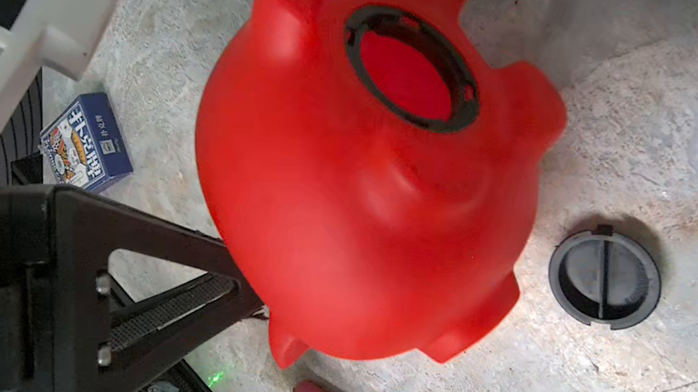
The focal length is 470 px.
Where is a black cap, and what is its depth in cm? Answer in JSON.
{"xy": [605, 271], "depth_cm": 17.1}
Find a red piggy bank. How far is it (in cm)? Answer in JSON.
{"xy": [371, 145], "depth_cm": 9.7}
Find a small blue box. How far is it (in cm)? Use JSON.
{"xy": [81, 142], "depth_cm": 35.9}
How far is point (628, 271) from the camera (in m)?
0.17
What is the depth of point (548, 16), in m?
0.17
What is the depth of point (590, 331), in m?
0.18
